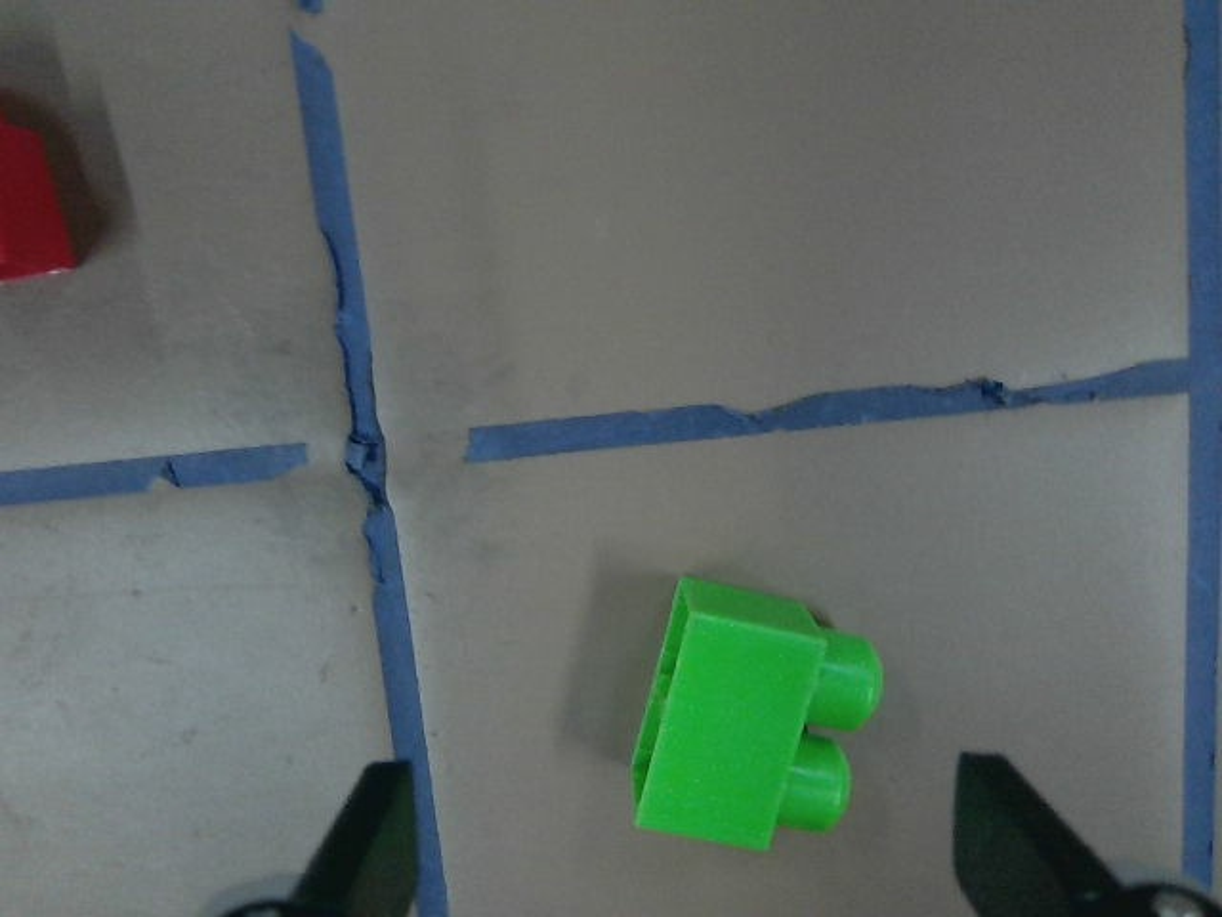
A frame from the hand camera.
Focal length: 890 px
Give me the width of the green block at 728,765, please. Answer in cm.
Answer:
5.6 centimetres.
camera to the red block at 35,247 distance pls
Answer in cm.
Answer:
22.8 centimetres.
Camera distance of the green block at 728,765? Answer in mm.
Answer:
236 millimetres.
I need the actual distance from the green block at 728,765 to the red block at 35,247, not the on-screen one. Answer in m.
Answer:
0.225 metres.
